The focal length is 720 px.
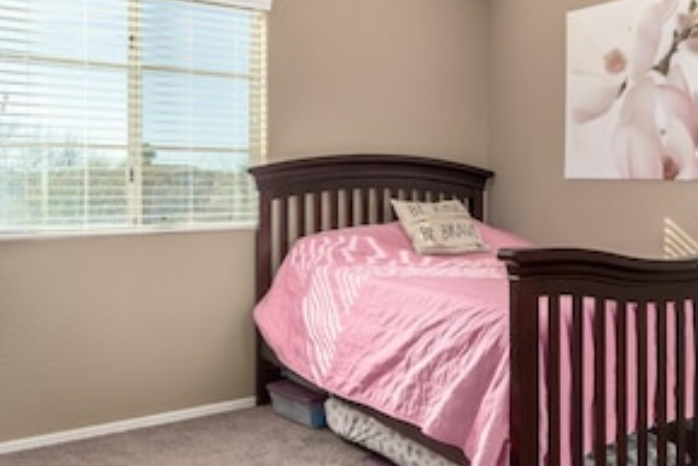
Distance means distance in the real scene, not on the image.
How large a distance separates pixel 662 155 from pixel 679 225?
344mm

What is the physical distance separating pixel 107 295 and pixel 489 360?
200cm

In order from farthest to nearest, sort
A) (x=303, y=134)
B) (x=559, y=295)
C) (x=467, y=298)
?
(x=303, y=134) > (x=467, y=298) > (x=559, y=295)

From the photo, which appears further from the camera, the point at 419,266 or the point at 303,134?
the point at 303,134

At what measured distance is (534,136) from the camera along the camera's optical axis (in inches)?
163

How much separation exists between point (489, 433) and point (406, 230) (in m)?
1.83

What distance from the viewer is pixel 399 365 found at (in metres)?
2.56

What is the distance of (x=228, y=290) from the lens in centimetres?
374

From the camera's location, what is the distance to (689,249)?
3.23 m

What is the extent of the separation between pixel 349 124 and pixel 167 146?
3.29 feet

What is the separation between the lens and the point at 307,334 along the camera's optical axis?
3.29 m

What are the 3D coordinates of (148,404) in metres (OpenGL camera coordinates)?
(-0.92, -0.79, -3.59)

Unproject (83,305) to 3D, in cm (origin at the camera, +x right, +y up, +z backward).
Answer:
(-117, -31, -341)

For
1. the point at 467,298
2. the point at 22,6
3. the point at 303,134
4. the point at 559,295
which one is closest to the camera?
the point at 559,295

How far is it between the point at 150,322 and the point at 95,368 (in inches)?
11.9

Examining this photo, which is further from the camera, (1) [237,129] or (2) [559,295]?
(1) [237,129]

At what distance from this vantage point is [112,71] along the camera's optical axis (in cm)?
341

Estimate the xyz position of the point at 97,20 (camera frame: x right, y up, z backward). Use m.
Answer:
(-1.13, 0.98, -3.36)

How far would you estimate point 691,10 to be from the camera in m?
3.11

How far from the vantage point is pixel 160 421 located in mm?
3595

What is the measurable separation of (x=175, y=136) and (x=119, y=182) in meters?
0.34

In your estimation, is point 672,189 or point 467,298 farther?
point 672,189

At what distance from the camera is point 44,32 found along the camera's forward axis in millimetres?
3257
